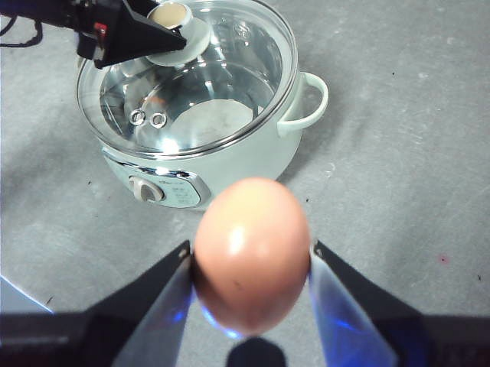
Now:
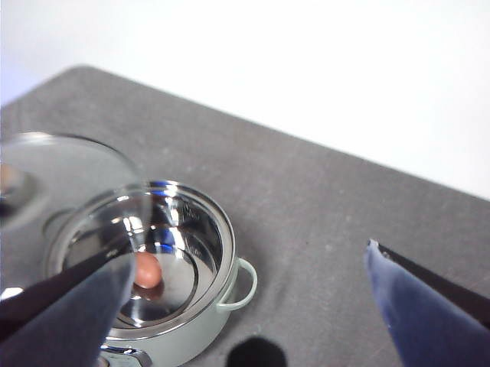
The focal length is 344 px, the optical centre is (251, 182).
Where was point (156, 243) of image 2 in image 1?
[207, 83]
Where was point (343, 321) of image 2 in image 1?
[442, 155]
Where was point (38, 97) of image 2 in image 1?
out of view
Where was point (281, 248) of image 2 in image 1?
[359, 83]
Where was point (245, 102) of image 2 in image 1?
out of view
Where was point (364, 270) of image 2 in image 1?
[472, 97]
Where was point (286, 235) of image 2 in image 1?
[365, 68]
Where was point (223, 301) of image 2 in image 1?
[285, 120]
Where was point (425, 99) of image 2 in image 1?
out of view
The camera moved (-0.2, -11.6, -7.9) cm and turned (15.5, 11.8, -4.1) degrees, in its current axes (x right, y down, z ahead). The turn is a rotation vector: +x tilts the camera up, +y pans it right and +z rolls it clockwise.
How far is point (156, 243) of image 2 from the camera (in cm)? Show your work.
In image 1: (207, 83)
Lens distortion: small
With the camera's turn undone = (207, 83) rotated by (-15.5, -11.8, 4.1) degrees = (139, 171)
Shift in y = 171 − 243 = -72 px
Pixels from centre = 171 − 182 = -11 px
Depth = (focal length × move down − pixels from centre × move ahead) ÷ shift = (344 × (-11.6) − (-11) × (-7.9)) ÷ (-72) = (-3990.4 − 86.9) ÷ (-72) = -4077.3 ÷ (-72) = 56.6 cm
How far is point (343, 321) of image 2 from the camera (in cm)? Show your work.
In image 1: (442, 155)
Lens distortion: small
With the camera's turn undone = (442, 155) rotated by (-15.5, -11.8, 4.1) degrees = (358, 258)
Shift in y = 258 − 321 = -63 px
Pixels from centre = 258 − 182 = 76 px
Depth = (focal length × move down − pixels from centre × move ahead) ÷ shift = (344 × (-11.6) − 76 × (-7.9)) ÷ (-63) = (-3990.4 − (-600.4)) ÷ (-63) = -3390 ÷ (-63) = 53.8 cm
